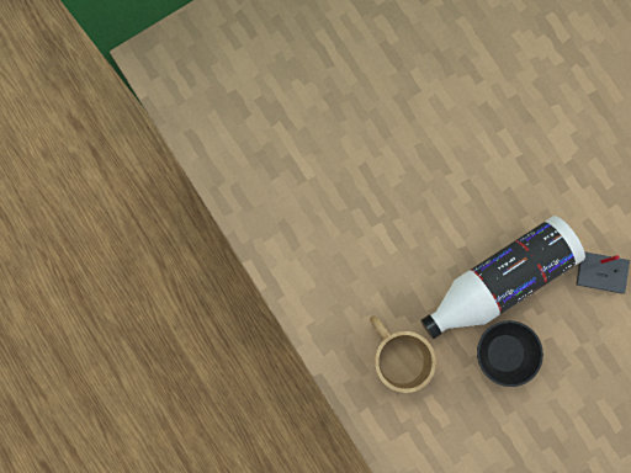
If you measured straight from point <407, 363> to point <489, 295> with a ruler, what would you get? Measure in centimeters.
15
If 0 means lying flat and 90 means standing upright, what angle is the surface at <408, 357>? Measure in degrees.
0
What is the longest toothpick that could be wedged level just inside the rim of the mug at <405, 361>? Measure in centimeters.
7
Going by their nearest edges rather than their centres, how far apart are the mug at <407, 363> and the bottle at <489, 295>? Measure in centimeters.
1
